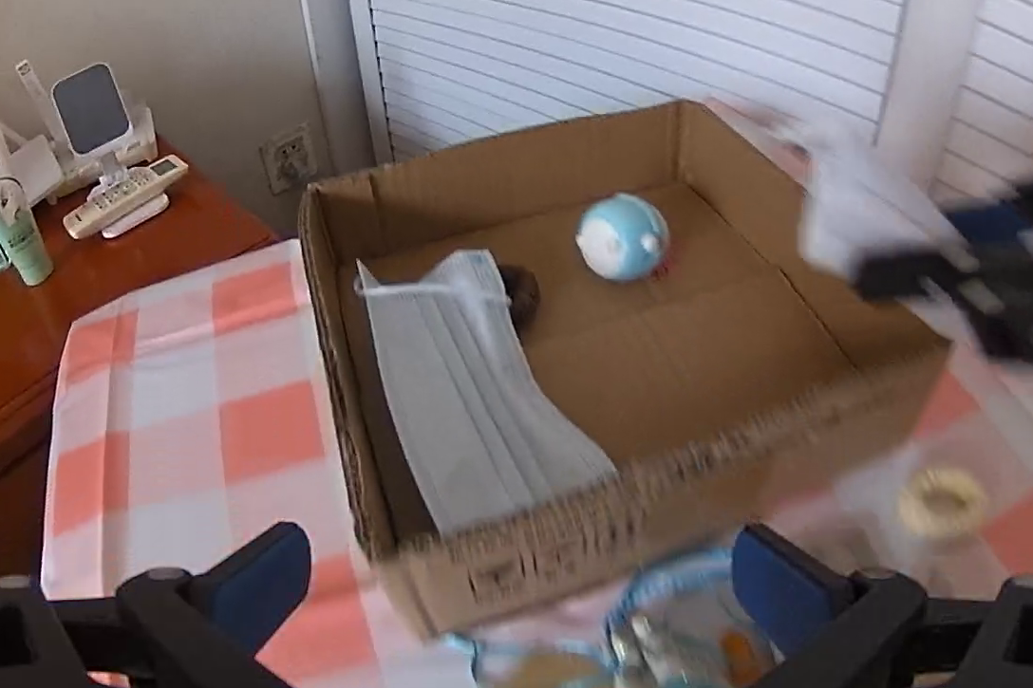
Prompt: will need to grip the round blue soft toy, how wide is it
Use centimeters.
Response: 4.9 centimetres

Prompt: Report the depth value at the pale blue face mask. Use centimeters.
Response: 33.0 centimetres

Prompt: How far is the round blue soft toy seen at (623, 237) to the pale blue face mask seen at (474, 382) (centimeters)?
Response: 11.4 centimetres

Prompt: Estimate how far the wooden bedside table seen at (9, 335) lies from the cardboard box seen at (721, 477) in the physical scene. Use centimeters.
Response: 58.9 centimetres

